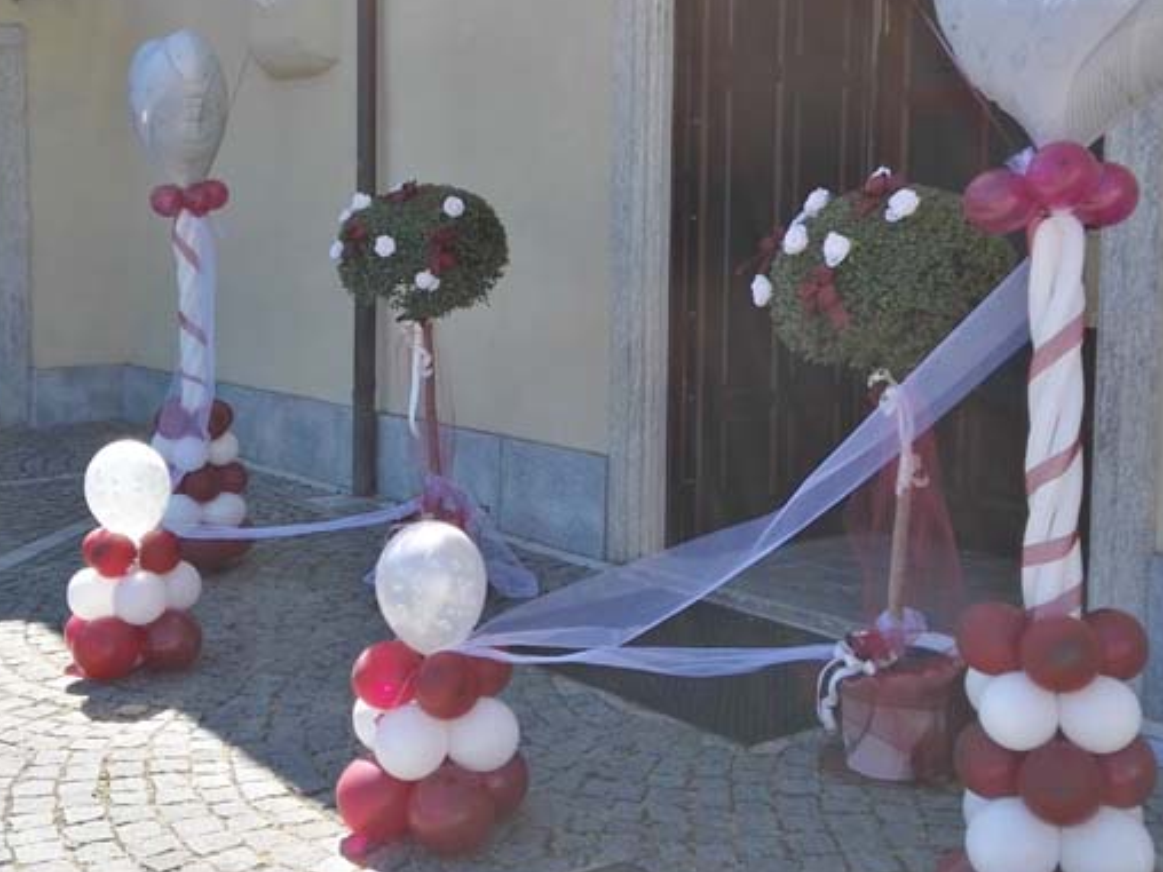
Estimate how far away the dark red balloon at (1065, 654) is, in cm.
289.2
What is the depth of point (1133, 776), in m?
2.896
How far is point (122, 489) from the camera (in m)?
4.820
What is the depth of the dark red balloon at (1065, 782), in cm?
286.3
